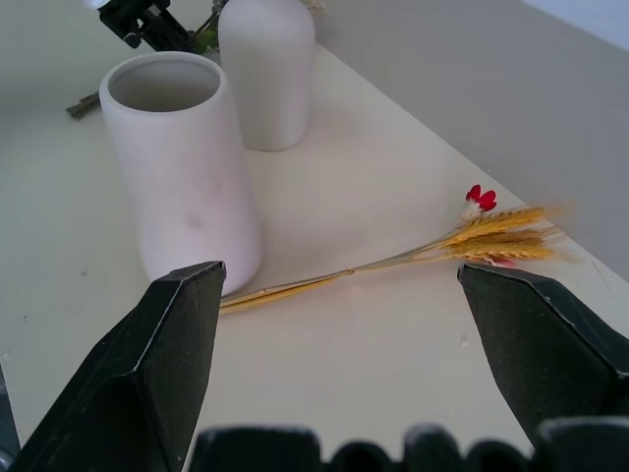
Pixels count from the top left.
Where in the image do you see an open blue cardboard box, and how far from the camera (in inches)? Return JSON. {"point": null, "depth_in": null}
From this vantage point, how far off is point 189,410 (inches)? Return JSON. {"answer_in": 2.9}
Where in the image do you see any slim bouquet, and how far from the camera (in inches)? Return JSON. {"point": [394, 262], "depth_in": 11.2}
Give the depth of point 148,181 relative to the camera. (Unit: inches) Return JSON. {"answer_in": 7.2}
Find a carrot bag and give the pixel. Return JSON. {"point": null}
